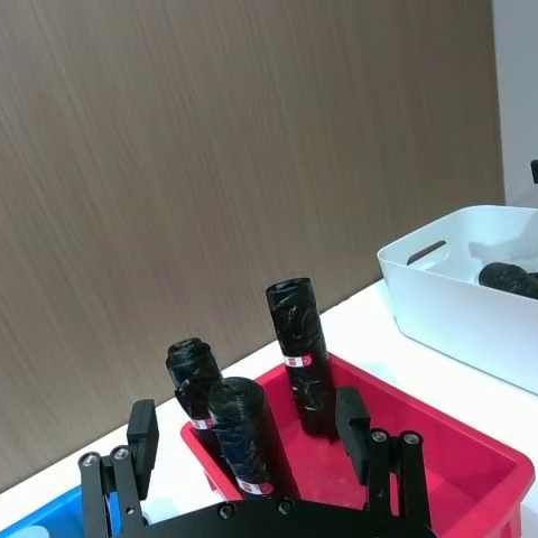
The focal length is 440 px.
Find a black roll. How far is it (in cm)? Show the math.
Location: (250, 442)
Endpoints: (221, 452), (277, 433)
Span in pixels = sqrt((277 - 221)**2 + (452 - 433)**2) = 59 px
Physical span ~ 4.0 cm
Distance = focal length * physical span / span in pixels = 440 * 4.0 / 59 = 29.8 cm
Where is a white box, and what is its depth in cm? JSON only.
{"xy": [523, 341], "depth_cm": 41.0}
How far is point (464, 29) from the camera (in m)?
0.713
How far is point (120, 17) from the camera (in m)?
0.489
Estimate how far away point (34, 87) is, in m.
0.464
